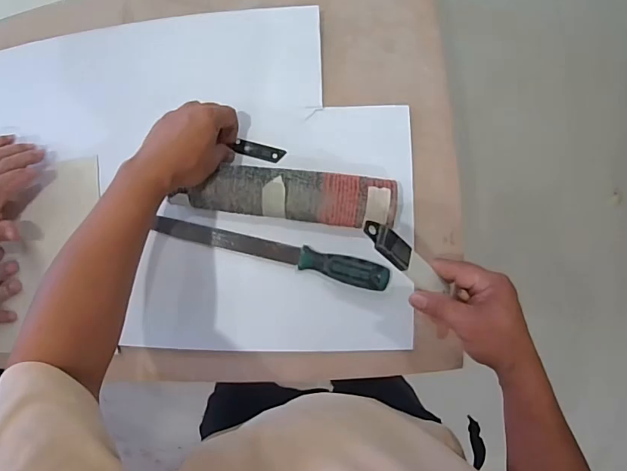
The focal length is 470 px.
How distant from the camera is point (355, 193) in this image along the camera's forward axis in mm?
492

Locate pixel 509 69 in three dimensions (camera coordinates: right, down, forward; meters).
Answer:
(0.593, -0.491, 1.250)

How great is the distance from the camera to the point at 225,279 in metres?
0.535

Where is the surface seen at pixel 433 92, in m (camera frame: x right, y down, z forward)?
(0.144, -0.168, 0.524)

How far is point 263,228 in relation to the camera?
53.5cm

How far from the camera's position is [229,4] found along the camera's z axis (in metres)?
0.531

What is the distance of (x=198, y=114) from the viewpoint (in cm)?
44.8

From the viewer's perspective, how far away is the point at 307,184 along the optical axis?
49.1 centimetres

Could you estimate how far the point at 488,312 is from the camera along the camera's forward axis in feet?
1.307

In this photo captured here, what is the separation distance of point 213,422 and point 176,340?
284mm

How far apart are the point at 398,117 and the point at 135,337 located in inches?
16.42

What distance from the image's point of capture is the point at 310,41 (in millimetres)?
521

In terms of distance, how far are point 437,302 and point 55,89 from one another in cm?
53.4

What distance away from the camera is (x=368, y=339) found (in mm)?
530

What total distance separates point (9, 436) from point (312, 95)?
0.462 meters

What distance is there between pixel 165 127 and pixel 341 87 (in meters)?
0.212

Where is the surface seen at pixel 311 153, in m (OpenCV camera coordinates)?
(-0.002, -0.095, 0.536)
